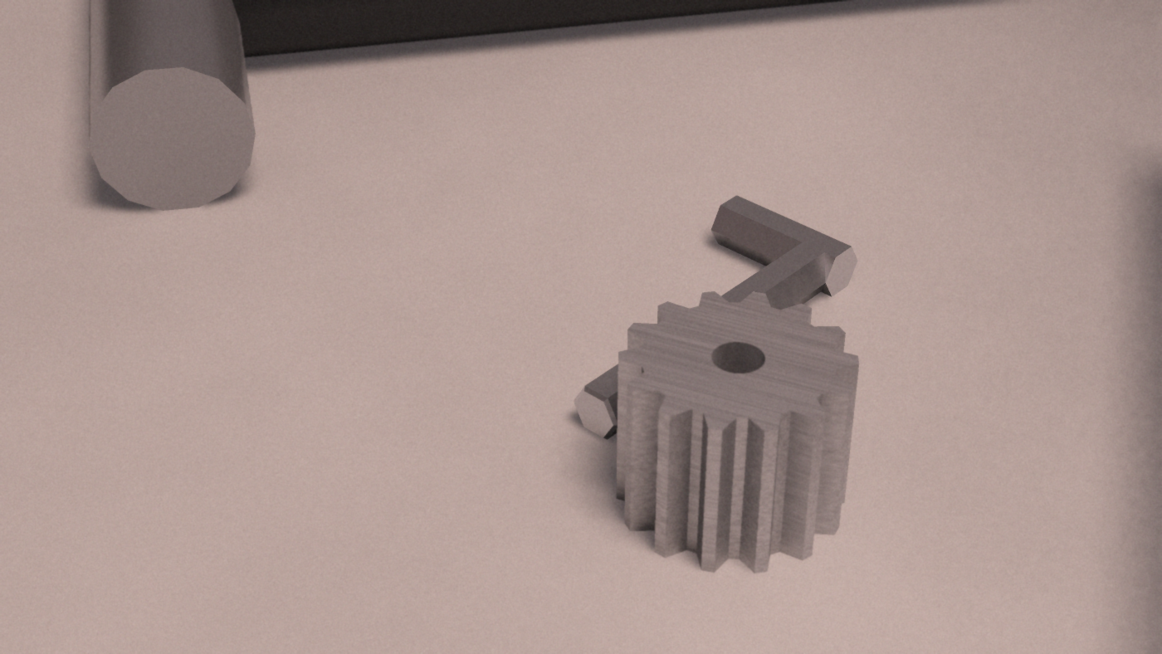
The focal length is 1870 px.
**Can you measure the spot at pixel (959, 128) to the spot at pixel (711, 325) (inches)? Format: JSON**
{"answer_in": 4.4}

**Is the gear at (734, 430) more in the foreground than the spot at pixel (959, 128)? Format: JSON**
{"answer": true}

**From this vantage point, how far off is the spot at pixel (534, 222) (inches)? Format: JSON**
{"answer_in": 12.3}

**depth of the spot at pixel (19, 584)
Answer in inches. Format: JSON**
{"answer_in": 9.5}

**I need to know: is the spot at pixel (814, 384) over 4 inches from the camera? Format: JSON**
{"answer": true}

**What's the depth of the spot at pixel (244, 465) in this frame (inches)? Format: JSON**
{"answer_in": 10.2}

